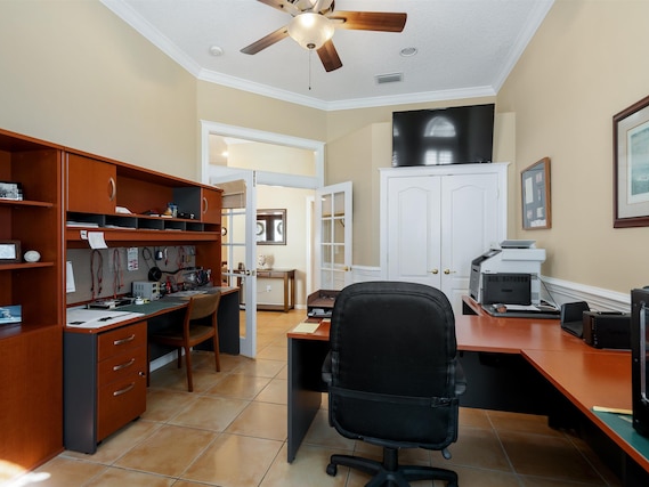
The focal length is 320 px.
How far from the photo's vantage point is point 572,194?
2.32 m

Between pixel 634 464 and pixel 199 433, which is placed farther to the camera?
pixel 199 433

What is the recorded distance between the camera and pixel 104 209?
7.37 feet

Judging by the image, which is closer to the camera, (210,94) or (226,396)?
(226,396)

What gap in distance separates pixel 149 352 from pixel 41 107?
88.7 inches

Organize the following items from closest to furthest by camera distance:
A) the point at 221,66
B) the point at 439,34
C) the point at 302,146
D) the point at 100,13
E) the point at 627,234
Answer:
the point at 627,234
the point at 100,13
the point at 439,34
the point at 221,66
the point at 302,146

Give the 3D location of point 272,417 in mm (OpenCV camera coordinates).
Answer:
(-401, 1341, 2455)

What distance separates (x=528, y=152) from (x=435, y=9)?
1.60 meters

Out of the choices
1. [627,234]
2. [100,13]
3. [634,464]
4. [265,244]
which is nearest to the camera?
[634,464]

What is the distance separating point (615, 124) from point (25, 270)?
364cm

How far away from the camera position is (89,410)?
1981 mm

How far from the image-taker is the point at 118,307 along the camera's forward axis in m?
2.56

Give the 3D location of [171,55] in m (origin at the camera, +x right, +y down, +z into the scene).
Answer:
(-1.59, -1.97, 3.35)

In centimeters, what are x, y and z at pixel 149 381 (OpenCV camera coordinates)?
(-166, 131, 305)

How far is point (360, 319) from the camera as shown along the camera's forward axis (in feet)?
4.55

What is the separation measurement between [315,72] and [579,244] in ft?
10.5

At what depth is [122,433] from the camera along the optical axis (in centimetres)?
222

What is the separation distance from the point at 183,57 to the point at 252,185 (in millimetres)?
1534

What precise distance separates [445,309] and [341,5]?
276 centimetres

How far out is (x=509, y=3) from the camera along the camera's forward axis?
8.85 ft

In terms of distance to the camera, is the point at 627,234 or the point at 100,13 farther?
the point at 100,13

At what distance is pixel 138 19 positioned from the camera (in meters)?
2.91

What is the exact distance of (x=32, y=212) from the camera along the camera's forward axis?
2001mm
